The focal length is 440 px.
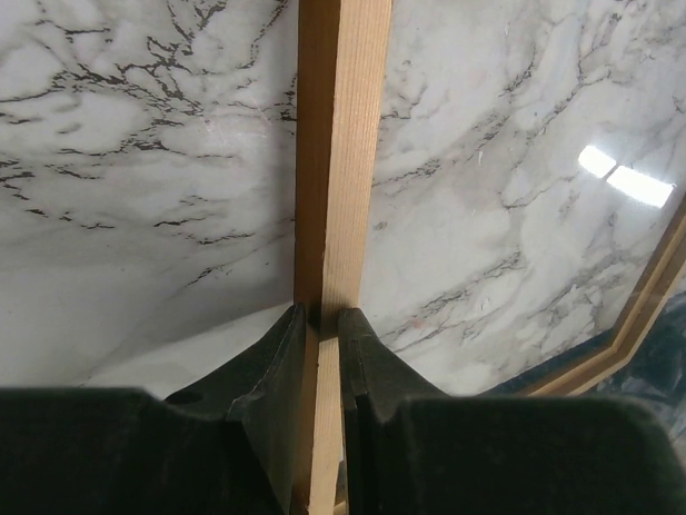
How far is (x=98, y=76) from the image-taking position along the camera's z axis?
3.77 inches

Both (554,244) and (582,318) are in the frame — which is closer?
(554,244)

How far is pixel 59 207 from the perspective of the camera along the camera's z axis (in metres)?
0.105

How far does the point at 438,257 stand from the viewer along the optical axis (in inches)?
7.66

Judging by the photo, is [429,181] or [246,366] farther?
[429,181]

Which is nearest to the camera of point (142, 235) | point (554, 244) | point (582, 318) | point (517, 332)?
point (142, 235)

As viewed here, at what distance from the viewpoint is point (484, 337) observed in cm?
25.9

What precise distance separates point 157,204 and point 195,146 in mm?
19

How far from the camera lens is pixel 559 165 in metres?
0.209

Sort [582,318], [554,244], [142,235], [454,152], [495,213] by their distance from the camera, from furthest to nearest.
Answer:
1. [582,318]
2. [554,244]
3. [495,213]
4. [454,152]
5. [142,235]

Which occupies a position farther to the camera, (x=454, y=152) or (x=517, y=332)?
(x=517, y=332)

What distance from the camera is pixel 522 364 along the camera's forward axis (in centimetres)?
31.3

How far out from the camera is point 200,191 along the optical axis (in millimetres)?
121

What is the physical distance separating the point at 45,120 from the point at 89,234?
0.029 m

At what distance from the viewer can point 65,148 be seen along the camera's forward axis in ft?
0.325

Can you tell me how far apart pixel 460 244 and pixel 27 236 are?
161 mm

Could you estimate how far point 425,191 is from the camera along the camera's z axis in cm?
16.9

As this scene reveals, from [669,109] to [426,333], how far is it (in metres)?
0.183

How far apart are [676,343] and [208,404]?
0.518m

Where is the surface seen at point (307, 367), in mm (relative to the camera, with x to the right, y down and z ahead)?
(-13, 41, 162)

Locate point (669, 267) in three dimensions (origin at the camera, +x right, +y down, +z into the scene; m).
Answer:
(0.272, 0.008, 0.358)

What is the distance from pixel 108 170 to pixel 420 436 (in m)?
0.104

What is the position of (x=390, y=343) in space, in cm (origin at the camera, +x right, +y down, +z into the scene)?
(2.3, 4.1, 20.9)
